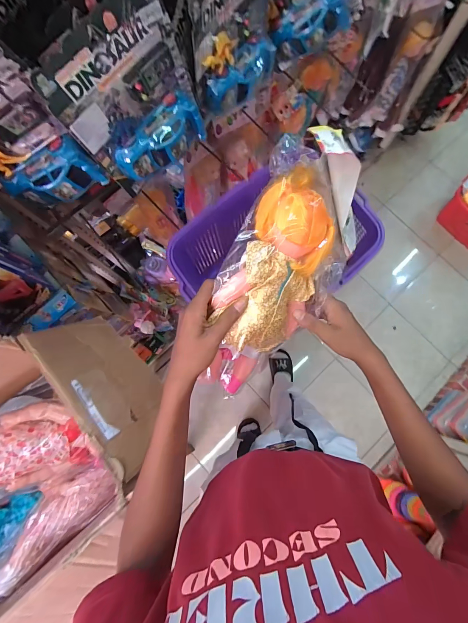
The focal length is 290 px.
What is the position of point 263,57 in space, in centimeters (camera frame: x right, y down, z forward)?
(5.7, -45.5, 53.0)

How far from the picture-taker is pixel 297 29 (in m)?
0.54

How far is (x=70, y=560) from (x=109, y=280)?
98.7cm

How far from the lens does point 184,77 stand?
47.5cm

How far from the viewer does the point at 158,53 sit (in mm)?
418

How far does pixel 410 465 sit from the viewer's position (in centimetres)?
37.1

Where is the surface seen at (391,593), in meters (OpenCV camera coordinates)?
(0.101, 0.180, 0.174)

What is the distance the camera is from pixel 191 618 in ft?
0.65

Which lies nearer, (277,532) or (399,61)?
(277,532)

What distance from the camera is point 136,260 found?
1327 mm

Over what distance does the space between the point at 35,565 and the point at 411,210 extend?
1938 mm

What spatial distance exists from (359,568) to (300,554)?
44 mm

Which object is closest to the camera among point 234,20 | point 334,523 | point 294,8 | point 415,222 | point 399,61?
point 334,523

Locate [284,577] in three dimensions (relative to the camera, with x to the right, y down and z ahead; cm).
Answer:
(3.7, 19.0, 20.2)

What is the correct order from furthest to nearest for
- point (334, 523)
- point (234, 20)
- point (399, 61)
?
point (399, 61)
point (234, 20)
point (334, 523)

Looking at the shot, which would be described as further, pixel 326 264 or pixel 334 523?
pixel 326 264

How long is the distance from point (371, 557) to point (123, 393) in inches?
15.04

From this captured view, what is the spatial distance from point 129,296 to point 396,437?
111.1 centimetres

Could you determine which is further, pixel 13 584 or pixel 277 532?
pixel 13 584

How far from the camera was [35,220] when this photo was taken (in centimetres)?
76.9

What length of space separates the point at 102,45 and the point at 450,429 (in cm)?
141.7

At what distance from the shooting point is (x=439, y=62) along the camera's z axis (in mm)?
1082

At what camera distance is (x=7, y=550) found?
532 mm
